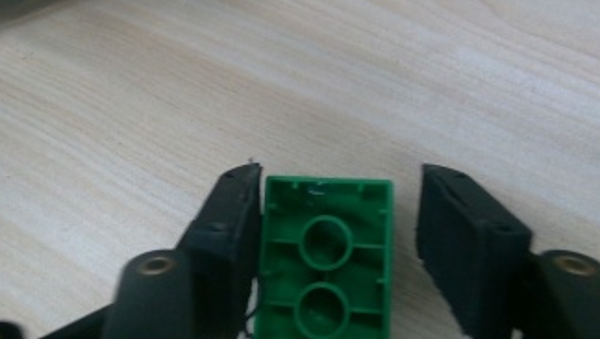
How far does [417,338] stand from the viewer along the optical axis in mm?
112

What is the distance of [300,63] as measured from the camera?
0.445 feet

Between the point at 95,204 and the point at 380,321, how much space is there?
0.100m

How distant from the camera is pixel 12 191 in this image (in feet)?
0.465

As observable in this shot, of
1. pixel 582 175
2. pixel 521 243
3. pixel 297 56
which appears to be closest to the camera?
pixel 521 243

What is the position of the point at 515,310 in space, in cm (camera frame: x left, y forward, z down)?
(-3.8, 6.9, 2.5)

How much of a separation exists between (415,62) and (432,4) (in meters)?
0.022

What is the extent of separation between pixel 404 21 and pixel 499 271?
0.093 m

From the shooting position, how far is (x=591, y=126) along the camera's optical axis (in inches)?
4.61

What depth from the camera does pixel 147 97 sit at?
0.142 meters

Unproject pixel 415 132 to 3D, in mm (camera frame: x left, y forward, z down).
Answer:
(-36, 125, -12)

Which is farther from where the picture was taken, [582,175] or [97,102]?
[97,102]

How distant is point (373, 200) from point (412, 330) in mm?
41

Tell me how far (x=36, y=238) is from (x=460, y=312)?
13.4cm

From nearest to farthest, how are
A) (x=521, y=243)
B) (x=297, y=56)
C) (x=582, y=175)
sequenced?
(x=521, y=243) → (x=582, y=175) → (x=297, y=56)

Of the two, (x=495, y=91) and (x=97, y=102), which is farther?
(x=97, y=102)

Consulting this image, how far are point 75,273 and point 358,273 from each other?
0.307 ft

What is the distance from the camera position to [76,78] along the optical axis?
14.8cm

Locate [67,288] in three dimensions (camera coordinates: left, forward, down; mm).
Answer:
(75, 131, 38)

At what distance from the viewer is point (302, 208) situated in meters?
0.098

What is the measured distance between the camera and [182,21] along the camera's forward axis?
0.146 metres

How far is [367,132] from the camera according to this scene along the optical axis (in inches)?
5.00

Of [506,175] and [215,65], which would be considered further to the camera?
[215,65]
